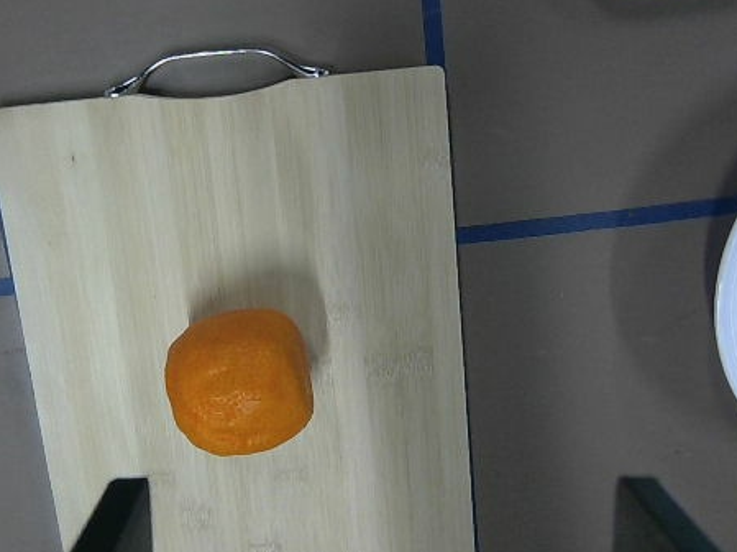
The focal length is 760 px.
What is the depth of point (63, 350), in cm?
42.4
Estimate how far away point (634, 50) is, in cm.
40.3
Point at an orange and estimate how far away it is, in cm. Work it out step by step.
Pixel: (238, 365)
Endpoints: (168, 397), (310, 369)
Size in the image = sqrt((310 - 168)^2 + (397 - 369)^2) = 145 px
True size ≈ 7.0 cm
Depth = focal length * true size / size in the image = 760 * 7.0 / 145 = 36.7 cm
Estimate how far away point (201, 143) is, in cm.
40.4
